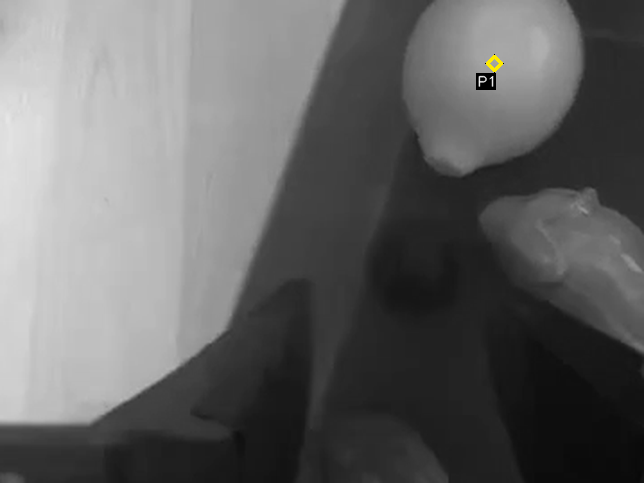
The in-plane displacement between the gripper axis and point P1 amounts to 0.03 meters right and 0.04 meters up.
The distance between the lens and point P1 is 0.13 meters.
